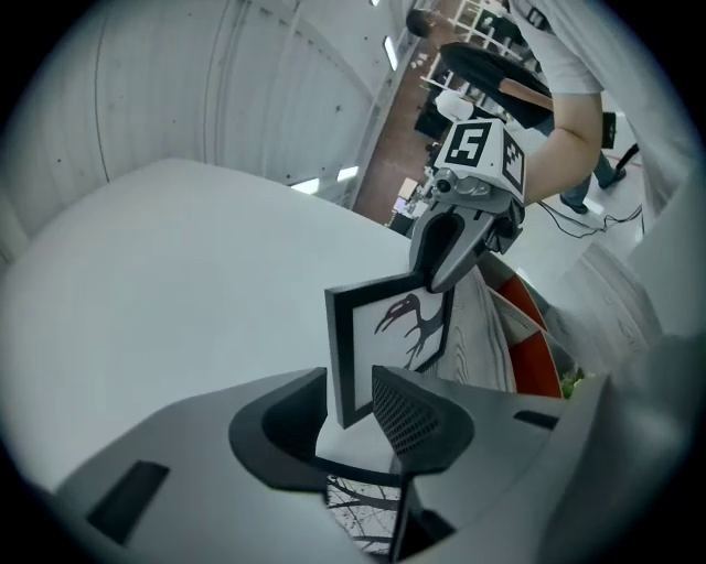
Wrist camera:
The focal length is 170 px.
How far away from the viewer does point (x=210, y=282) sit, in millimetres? Around 232 mm
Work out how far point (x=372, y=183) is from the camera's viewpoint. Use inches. Around 172.6 in
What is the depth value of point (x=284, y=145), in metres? Around 1.551 m
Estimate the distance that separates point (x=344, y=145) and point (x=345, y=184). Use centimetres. Around 111.7 cm
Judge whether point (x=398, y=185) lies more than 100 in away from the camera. Yes
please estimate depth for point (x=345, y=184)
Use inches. Around 155.7 in
